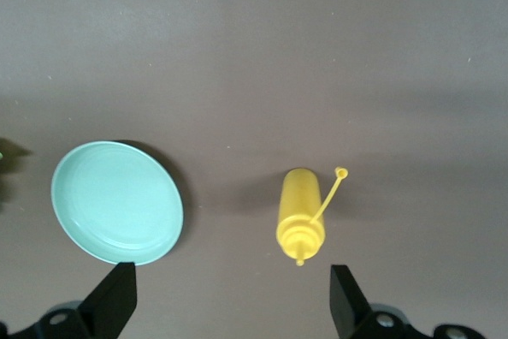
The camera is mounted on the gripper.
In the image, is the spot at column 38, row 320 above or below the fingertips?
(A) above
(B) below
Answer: B
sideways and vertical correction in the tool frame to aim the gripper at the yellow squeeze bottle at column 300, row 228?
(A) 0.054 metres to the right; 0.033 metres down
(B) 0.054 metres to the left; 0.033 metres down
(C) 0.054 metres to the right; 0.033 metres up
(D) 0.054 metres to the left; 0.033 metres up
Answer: A
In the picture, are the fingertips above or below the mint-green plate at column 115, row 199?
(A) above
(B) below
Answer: B
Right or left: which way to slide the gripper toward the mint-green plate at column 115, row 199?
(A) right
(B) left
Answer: B
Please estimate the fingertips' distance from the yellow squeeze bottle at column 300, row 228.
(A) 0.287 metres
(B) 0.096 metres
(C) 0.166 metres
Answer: C
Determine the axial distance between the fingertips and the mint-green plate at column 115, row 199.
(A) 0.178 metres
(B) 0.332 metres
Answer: B
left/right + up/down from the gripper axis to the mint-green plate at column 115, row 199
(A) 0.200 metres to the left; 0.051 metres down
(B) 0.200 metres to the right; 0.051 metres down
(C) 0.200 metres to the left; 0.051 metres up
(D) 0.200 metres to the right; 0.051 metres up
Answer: A
